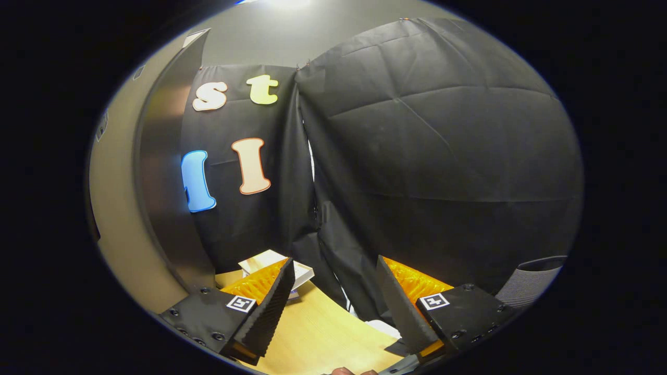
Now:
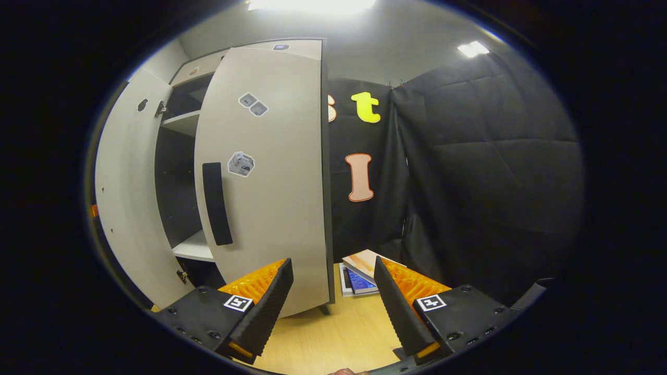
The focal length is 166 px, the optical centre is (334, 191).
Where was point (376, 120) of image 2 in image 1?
[272, 101]
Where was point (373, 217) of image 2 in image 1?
[278, 211]
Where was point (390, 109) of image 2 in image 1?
[293, 89]
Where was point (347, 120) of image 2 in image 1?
[237, 104]
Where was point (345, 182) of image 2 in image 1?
[234, 173]
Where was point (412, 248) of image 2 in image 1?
[332, 241]
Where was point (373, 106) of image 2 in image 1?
[270, 87]
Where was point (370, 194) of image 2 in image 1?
[266, 183]
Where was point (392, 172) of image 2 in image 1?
[291, 156]
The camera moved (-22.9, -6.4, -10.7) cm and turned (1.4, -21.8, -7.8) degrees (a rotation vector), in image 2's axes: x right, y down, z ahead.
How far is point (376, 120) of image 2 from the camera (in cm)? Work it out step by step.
Same point in image 1: (272, 101)
Lens distortion: too large to triangulate
Depth ≈ 95.4 cm
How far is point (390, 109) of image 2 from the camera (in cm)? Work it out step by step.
Same point in image 1: (293, 89)
Lens distortion: too large to triangulate
Depth ≈ 99.1 cm
